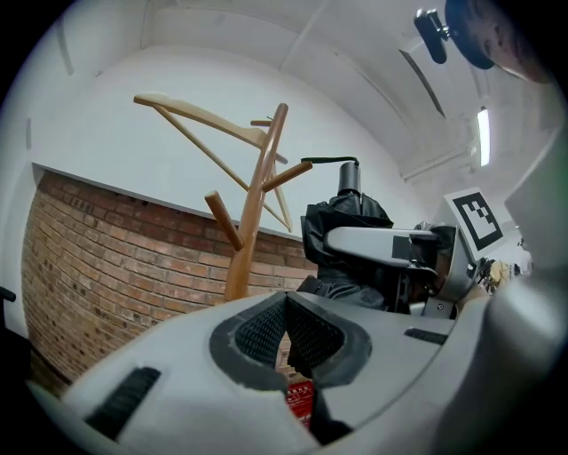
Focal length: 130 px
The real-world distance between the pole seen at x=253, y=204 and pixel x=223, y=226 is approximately 2.7 inches.
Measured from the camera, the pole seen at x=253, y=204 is 8.4 inches away.
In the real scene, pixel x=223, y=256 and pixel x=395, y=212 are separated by 64.4 inches, point to point.
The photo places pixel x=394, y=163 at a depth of 63.5 inches.
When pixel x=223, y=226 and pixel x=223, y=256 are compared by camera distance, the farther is pixel x=223, y=256.
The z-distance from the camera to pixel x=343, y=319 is 2.5 inches.
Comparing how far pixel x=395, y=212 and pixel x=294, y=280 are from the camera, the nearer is pixel x=294, y=280.
